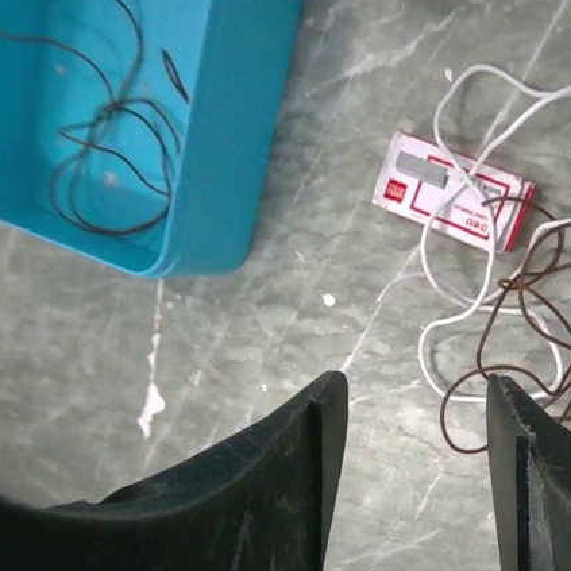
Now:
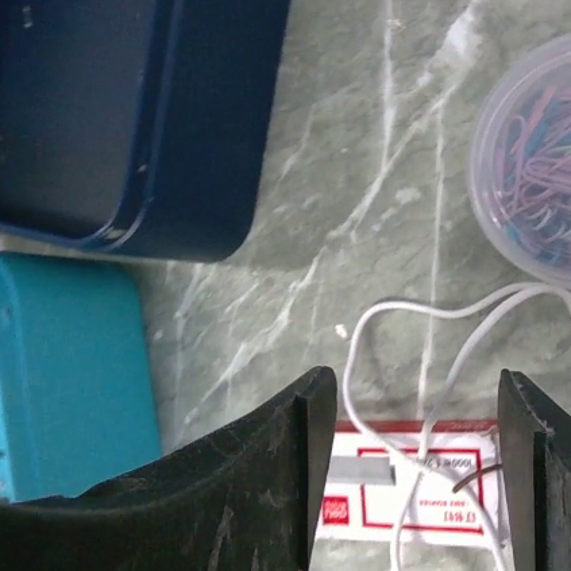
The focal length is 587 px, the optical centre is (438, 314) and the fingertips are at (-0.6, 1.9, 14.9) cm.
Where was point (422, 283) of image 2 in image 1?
[521, 64]
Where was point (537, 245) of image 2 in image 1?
out of view
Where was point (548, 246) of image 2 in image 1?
out of view
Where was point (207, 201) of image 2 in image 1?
out of view
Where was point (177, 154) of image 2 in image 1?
out of view
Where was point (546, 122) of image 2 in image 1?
out of view
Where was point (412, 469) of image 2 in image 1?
[460, 181]
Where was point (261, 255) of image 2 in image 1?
out of view
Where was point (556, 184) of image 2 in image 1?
out of view
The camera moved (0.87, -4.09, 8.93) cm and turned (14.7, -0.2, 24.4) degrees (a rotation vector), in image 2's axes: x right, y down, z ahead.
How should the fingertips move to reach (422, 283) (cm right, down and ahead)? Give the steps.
Match in image 1: (521, 64)
Lens distortion: small
Corrected for the turn = (521, 64) rotated by (-14.7, 0.2, -24.4) degrees = (444, 212)
Disparity in y = 212 - 283 = -71 px
Pixels from centre = 212 - 314 = -102 px
Depth = (focal length * move down - pixels from centre * move ahead) / disparity = (587 * (-4.09) - (-102) * 8.93) / (-71) = (-2400.83 - (-910.86)) / (-71) = -1489.97 / (-71) = 21.0 cm
Right of the camera = (x - centre x) * depth / focal length = (422 - 438) * 21.0 / 587 = -0.6 cm
Down from the camera = (y - centre y) * depth / focal length = (283 - 314) * 21.0 / 587 = -1.1 cm
Offset = (right, down, depth) - fingertips = (-0.6, -1.1, 21.0) - (-0.6, 1.9, 14.9) = (0.0, -3.0, 6.1) cm
Between the fingers? no
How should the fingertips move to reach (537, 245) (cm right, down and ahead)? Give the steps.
Match in image 1: out of view, so can't triangulate
Estimated depth ≈ 14.5 cm
Right of the camera = (x - centre x) * depth / focal length = (537 - 438) * 14.5 / 587 = 2.4 cm
Down from the camera = (y - centre y) * depth / focal length = (245 - 314) * 14.5 / 587 = -1.7 cm
Offset = (right, down, depth) - fingertips = (2.4, -1.7, 14.5) - (-0.6, 1.9, 14.9) = (3.0, -3.6, -0.4) cm
Between the fingers? no
